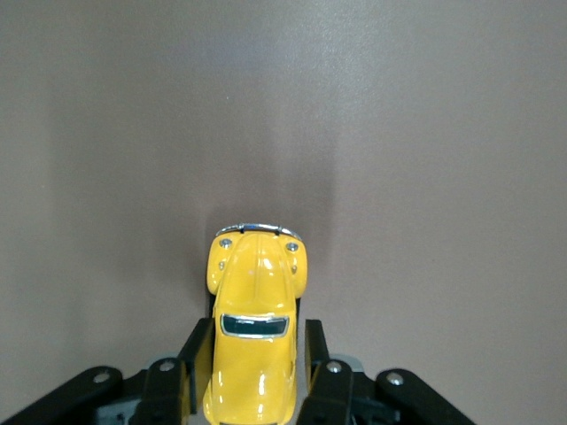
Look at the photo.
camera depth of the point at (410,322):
18.8 cm
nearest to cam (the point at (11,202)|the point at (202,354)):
the point at (202,354)
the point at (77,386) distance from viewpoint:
10.4 cm
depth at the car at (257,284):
14.5 cm
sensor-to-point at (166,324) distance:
17.8 cm
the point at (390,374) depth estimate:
11.0 cm
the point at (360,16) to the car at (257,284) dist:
14.0 cm
